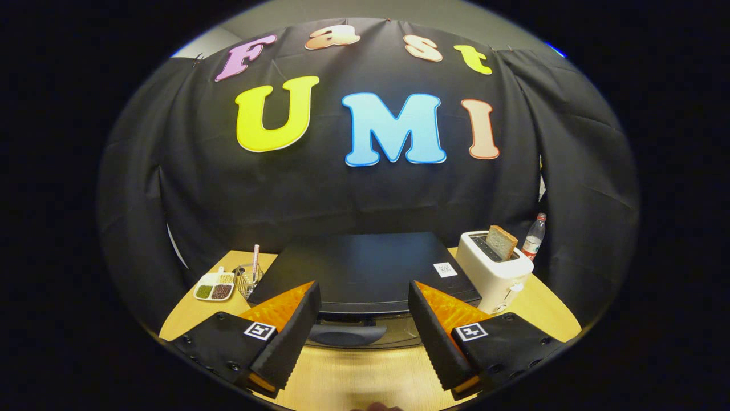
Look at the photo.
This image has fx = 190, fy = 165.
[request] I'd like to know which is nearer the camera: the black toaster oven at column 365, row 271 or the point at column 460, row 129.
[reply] The black toaster oven at column 365, row 271, by the look of it.
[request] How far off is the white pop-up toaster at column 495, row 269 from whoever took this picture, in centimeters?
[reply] I'd estimate 29 cm.
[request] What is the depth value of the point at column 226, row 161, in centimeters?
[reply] Roughly 48 cm from the viewpoint.
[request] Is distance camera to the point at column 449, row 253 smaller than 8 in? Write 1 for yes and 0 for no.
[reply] 0
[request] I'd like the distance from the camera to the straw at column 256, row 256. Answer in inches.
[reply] Roughly 15 in.
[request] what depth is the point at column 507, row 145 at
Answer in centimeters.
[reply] Its depth is about 62 cm.
